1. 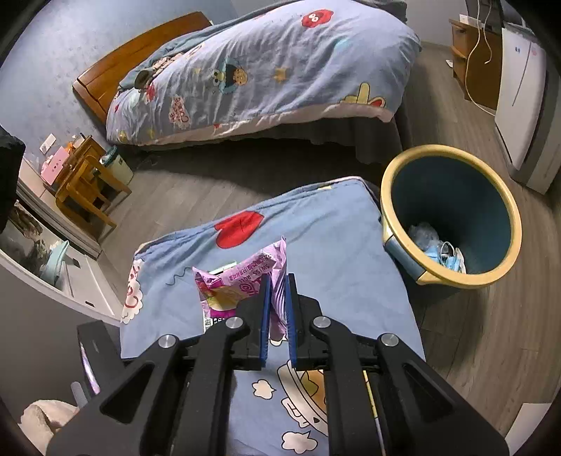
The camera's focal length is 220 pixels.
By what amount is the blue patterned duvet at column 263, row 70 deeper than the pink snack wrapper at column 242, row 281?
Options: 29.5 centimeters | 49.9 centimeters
29.5 centimeters
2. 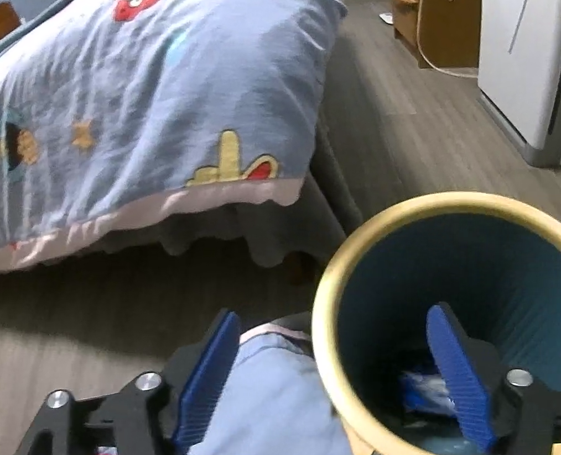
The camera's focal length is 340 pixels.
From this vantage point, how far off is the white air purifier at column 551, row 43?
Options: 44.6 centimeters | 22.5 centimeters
44.6 centimeters
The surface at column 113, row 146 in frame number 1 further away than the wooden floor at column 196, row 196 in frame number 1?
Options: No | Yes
Yes
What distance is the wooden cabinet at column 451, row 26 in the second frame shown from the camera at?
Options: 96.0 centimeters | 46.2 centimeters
96.0 centimeters
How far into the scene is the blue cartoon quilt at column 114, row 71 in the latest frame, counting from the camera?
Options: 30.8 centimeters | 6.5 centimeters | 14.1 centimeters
30.8 centimeters
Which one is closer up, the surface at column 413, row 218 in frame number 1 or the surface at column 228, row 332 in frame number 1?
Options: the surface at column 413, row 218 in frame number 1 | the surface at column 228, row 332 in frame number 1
the surface at column 228, row 332 in frame number 1
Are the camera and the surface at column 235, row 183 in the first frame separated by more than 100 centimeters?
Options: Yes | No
No
